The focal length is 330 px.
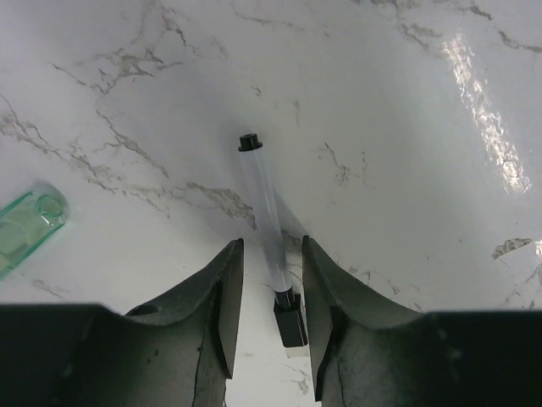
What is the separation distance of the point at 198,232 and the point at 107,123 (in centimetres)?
6.0

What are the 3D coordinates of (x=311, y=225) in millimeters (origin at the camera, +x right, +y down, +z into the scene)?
(16, 9, 147)

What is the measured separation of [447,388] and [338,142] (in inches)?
4.30

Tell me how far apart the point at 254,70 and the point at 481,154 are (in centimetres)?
9.3

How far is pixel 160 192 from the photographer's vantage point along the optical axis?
0.15 meters

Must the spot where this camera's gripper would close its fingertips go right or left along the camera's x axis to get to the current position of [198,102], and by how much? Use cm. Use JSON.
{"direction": "left", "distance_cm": 2.8}

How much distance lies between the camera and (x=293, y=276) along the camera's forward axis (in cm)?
16.0

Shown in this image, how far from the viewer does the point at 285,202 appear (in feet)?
0.47

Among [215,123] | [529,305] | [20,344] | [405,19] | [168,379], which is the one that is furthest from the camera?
[529,305]

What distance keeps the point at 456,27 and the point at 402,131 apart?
3.8cm

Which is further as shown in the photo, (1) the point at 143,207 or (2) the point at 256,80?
(1) the point at 143,207

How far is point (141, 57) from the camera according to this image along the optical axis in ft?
0.41

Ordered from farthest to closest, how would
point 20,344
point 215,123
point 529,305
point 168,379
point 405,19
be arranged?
point 529,305 → point 215,123 → point 405,19 → point 168,379 → point 20,344

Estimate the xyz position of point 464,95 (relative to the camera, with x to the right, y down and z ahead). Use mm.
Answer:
(69, -40, 120)

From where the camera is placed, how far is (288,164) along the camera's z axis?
13.7 cm

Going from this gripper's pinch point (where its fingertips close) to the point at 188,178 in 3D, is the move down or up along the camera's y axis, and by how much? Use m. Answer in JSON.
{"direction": "up", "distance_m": 0.030}

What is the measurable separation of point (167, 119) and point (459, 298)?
155 mm

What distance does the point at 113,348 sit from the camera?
1.44 inches

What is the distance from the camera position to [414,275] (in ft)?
0.50

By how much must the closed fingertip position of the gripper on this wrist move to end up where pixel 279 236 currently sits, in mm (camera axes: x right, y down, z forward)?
(3, -4, -1)

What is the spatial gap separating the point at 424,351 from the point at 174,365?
0.04 meters

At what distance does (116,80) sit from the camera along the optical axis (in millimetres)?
129

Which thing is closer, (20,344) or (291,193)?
(20,344)

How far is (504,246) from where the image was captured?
0.14 metres

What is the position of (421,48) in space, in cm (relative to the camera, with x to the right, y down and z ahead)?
(5.1, -5.5, 11.5)

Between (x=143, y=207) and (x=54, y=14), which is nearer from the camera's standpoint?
(x=54, y=14)

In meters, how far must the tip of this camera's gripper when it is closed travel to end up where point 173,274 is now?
0.05
